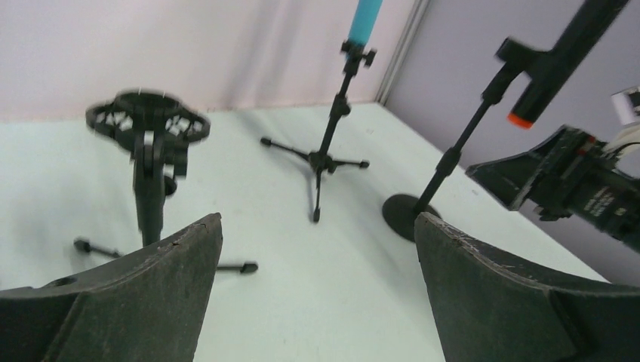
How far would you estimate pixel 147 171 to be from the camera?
0.223 metres

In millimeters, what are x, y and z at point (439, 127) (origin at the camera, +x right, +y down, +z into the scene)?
(314, -145, 867)

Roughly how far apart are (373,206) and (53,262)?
1.429 feet

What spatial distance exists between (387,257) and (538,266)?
1.330 feet

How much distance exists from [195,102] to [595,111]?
2.540 ft

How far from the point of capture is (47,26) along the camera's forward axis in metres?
0.448

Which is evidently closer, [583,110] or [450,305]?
[450,305]

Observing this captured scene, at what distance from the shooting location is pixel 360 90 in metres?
0.923

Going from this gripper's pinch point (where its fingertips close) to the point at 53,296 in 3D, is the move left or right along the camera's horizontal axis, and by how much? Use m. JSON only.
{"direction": "left", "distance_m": 0.048}

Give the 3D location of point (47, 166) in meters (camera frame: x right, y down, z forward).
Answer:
(-0.369, -0.020, 0.432)

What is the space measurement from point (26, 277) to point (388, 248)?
43.1 centimetres

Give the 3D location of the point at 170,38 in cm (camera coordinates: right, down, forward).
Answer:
(-25.9, -24.4, 55.1)

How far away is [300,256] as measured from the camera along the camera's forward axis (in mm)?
435

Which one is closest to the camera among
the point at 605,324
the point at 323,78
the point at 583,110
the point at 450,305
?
the point at 605,324

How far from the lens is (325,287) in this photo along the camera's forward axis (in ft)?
1.343

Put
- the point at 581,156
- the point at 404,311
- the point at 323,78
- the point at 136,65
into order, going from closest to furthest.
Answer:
1. the point at 581,156
2. the point at 404,311
3. the point at 136,65
4. the point at 323,78

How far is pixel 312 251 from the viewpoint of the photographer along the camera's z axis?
0.448m

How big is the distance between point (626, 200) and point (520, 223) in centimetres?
38.1

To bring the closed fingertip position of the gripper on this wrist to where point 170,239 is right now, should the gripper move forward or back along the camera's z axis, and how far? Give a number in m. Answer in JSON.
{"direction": "back", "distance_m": 0.039}

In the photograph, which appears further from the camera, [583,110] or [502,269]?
[583,110]

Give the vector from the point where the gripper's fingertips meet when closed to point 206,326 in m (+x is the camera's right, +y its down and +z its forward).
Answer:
(-0.117, 0.130, 0.182)

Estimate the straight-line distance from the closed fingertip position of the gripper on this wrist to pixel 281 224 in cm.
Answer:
32.9

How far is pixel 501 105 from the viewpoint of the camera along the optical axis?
0.736 m

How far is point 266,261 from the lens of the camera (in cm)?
41.4

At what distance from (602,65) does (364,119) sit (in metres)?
0.475

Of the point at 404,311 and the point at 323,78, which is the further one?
the point at 323,78

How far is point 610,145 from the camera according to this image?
1.054 feet
